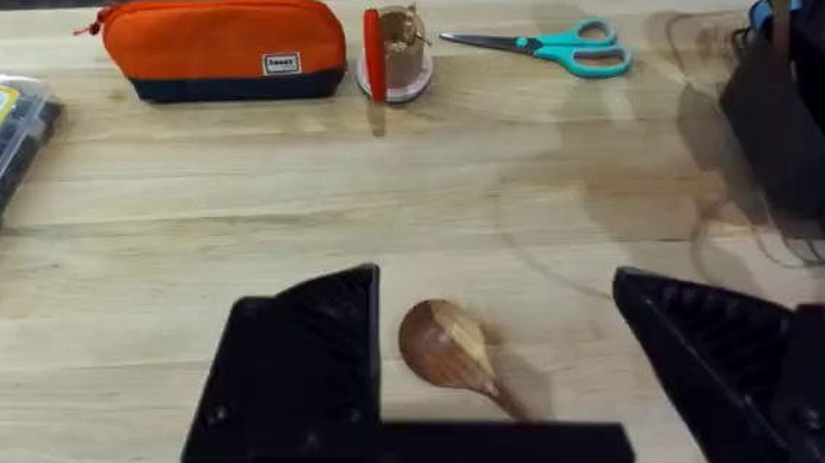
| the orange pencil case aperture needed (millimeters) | 102 |
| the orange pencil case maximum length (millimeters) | 228 |
